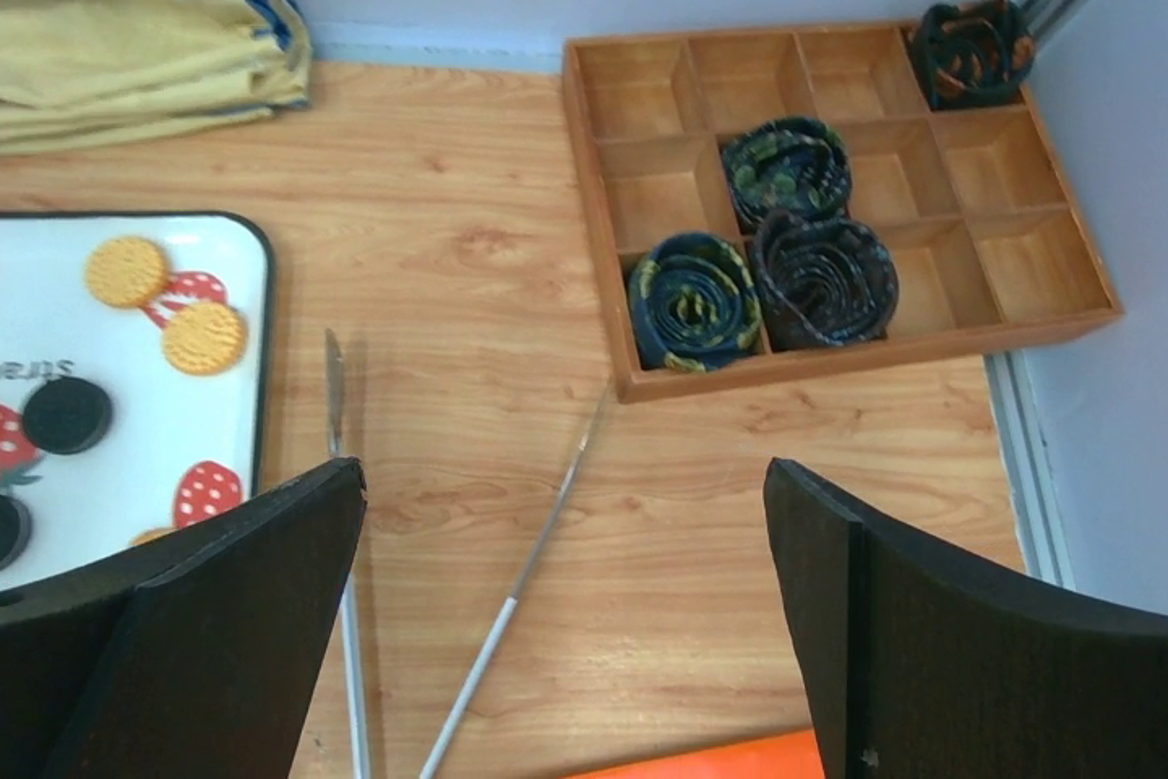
<question>How distant is the strawberry tray near (x=167, y=471) from the golden cookie near (x=206, y=328)?</question>
<answer>9.0 cm.</answer>
<question>Measured side to side, is the golden cookie near (x=206, y=328) larger than 9.7 cm? (yes/no)</question>
<answer>No.</answer>
